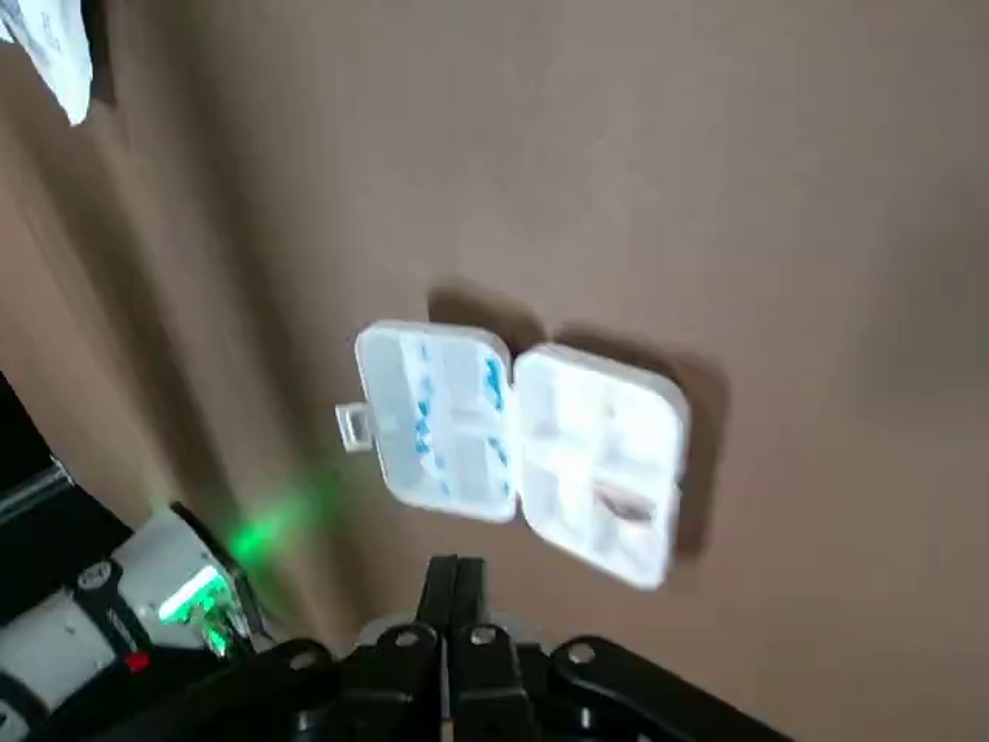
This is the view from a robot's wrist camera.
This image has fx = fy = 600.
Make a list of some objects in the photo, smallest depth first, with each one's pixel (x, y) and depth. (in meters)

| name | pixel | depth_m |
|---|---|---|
| white plastic pill box | [591, 449] | 0.262 |
| white plastic bag | [51, 33] | 0.349 |

